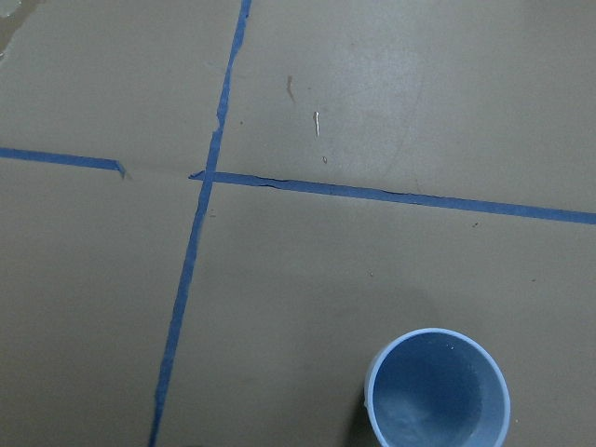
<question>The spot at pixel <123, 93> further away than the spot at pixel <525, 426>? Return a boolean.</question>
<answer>True</answer>
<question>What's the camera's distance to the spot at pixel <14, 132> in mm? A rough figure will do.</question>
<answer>418 millimeters</answer>
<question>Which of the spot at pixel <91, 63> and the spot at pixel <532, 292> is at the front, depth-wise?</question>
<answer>The spot at pixel <532, 292></answer>
